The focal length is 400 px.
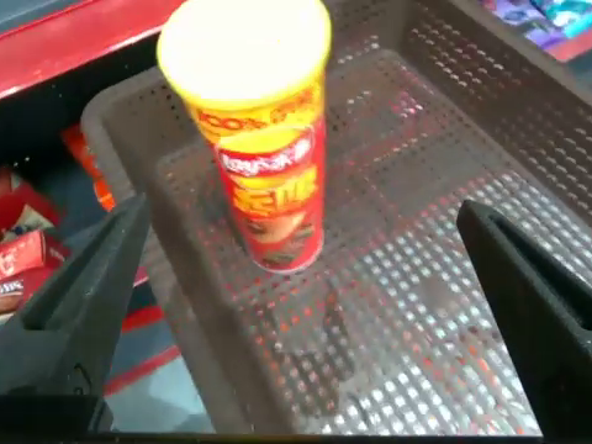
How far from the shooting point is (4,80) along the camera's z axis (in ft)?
0.991

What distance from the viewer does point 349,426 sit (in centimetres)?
29.1

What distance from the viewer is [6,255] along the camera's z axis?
51.4 centimetres

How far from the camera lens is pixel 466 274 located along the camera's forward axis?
340mm

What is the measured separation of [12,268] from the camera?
50.7 cm

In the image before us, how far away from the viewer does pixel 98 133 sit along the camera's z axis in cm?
31.1

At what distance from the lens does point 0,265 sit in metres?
0.510

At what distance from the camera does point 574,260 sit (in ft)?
1.116
